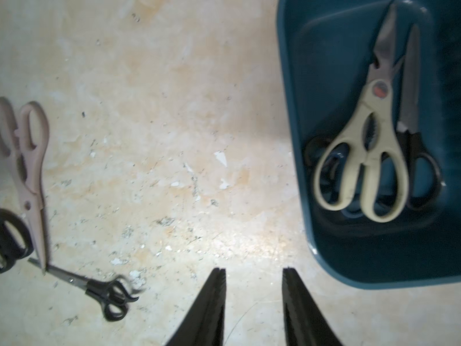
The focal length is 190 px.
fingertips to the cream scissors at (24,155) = 0.326m
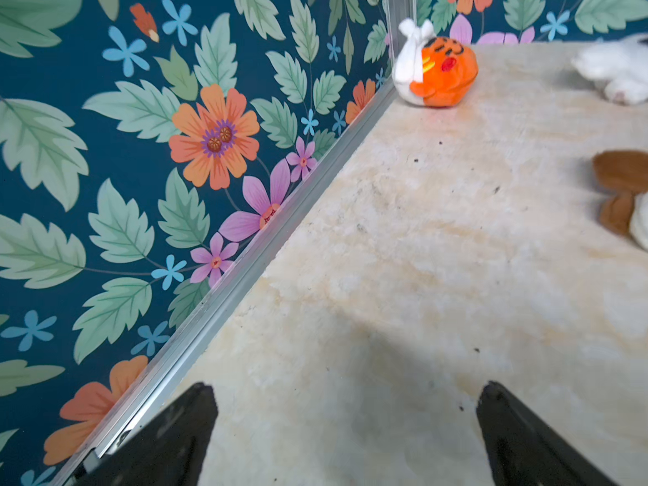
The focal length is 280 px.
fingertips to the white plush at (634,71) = 0.365m
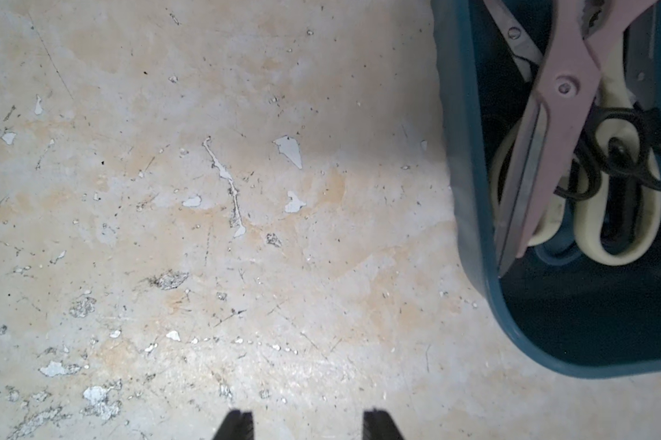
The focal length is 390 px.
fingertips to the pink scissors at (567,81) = 0.185m
